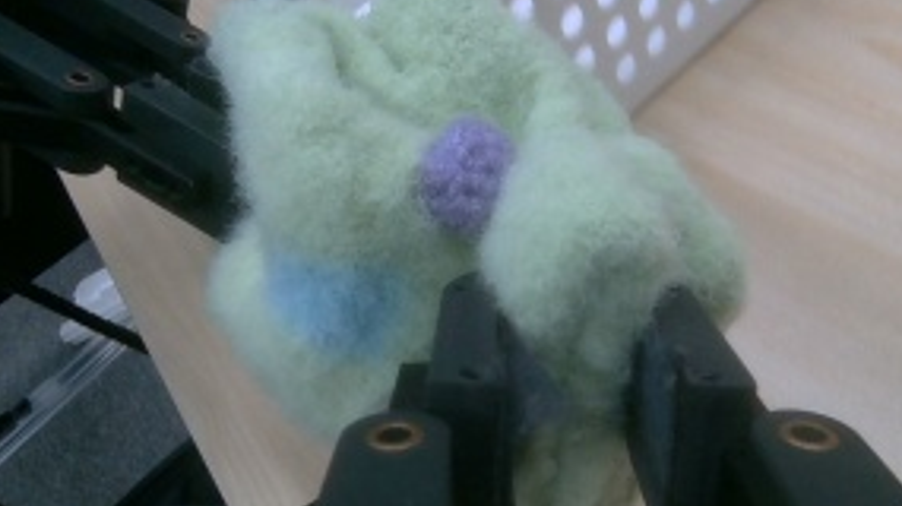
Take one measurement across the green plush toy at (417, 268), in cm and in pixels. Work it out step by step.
Real size ≈ 7.1 cm
Edges: (295, 418), (580, 72)
Apparent size = sqrt((580 - 295)^2 + (418 - 72)^2) = 448 px
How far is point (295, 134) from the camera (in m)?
0.111
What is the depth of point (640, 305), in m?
0.085
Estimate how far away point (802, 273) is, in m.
0.195
